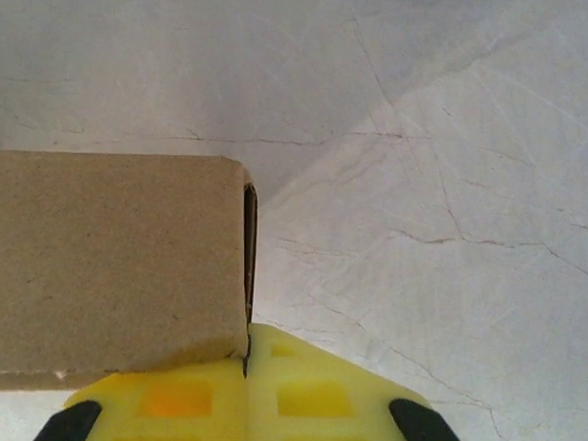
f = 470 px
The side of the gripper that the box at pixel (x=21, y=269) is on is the left.
